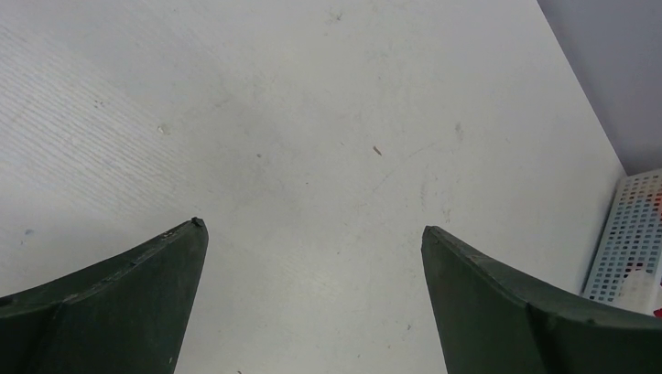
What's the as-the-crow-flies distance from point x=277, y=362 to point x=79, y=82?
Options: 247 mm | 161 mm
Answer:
247 mm
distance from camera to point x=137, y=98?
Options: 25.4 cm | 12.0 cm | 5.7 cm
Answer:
25.4 cm
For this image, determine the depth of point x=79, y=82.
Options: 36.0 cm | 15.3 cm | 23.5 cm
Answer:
23.5 cm
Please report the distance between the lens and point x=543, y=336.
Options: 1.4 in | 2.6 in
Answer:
2.6 in
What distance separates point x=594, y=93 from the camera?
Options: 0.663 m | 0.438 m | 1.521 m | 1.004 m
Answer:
0.663 m
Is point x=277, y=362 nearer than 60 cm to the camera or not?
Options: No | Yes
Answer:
Yes
